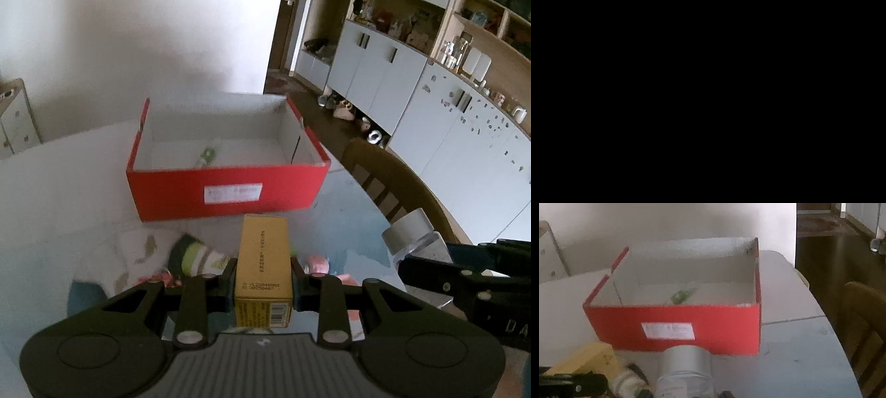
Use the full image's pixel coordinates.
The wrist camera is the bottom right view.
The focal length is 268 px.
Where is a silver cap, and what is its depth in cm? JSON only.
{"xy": [686, 360], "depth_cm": 15.4}
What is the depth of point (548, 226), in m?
1.167
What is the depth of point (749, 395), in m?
0.355
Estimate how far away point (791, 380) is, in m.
0.359
